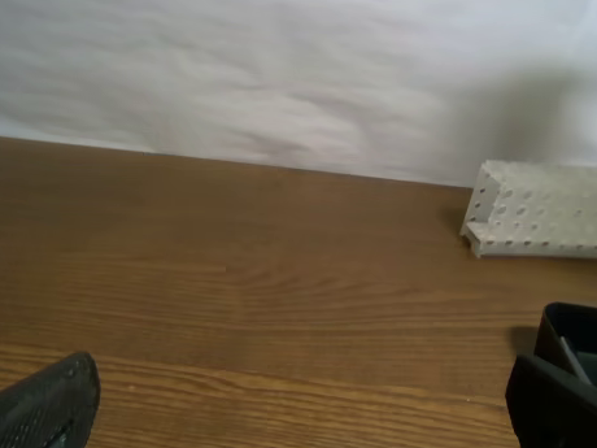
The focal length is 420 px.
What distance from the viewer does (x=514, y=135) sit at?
0.58 meters

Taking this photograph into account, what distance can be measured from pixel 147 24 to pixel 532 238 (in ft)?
1.76

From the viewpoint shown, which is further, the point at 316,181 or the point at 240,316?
the point at 316,181

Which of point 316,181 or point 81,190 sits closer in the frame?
point 81,190

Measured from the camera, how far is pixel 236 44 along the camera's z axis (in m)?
0.55

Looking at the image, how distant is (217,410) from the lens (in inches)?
10.89

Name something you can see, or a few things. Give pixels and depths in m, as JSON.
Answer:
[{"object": "white wall", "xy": [282, 68], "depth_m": 0.561}]

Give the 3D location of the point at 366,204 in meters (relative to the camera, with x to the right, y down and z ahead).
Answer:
(0.090, -0.025, 0.551)

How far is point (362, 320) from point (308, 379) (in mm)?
82

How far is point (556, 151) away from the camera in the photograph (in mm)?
591

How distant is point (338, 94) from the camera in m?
0.57

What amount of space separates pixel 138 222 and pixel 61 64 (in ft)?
0.95

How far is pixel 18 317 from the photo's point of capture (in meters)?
0.33

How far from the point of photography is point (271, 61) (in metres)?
0.56

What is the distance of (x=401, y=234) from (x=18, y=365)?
0.39 metres

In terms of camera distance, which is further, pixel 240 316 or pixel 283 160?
pixel 283 160

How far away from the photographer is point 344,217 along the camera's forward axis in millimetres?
515

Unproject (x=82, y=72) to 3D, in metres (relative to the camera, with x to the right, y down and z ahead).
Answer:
(-0.300, -0.211, 0.582)
